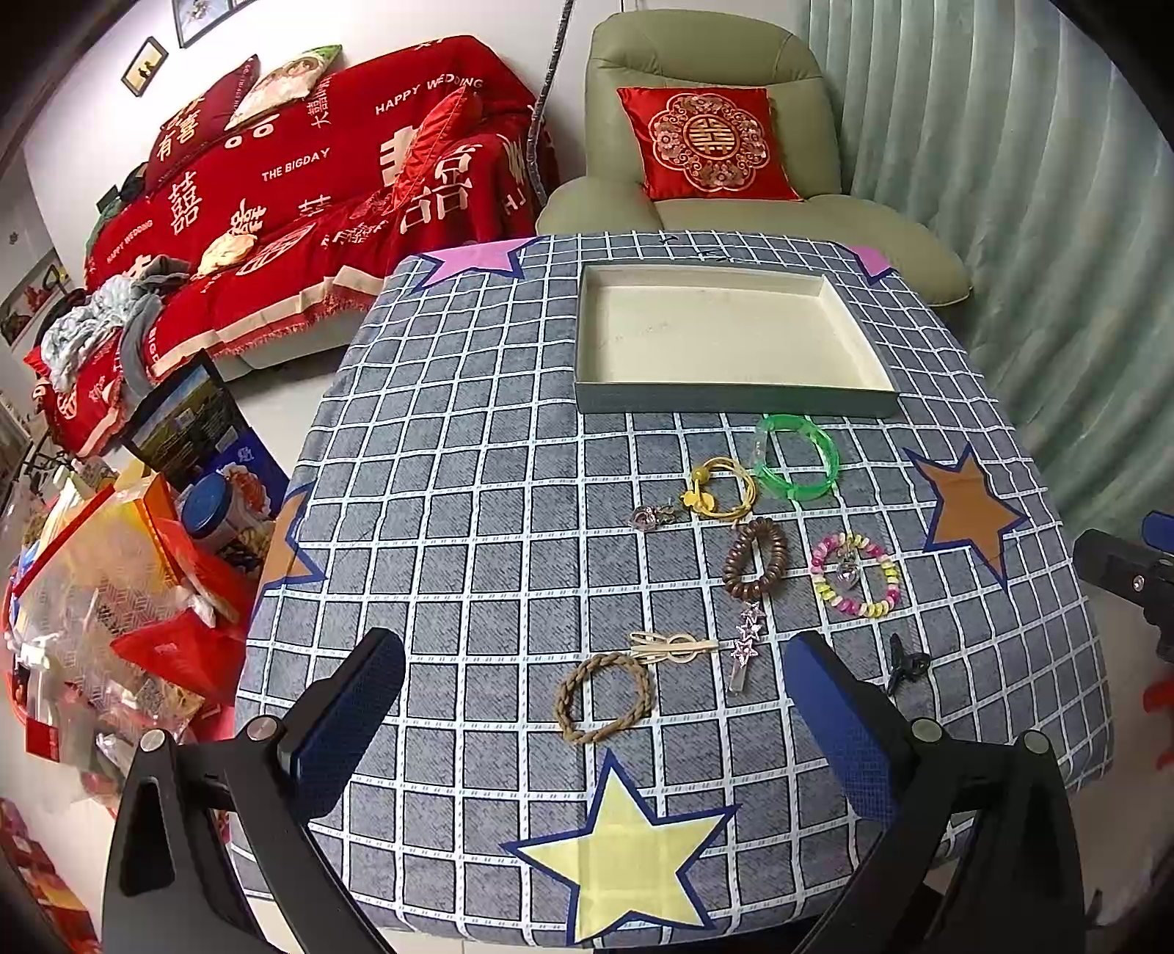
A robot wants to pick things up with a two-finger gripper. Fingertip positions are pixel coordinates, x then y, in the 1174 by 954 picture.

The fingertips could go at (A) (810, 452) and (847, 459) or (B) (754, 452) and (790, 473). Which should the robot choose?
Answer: A

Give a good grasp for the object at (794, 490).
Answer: [[801, 447], [856, 465]]

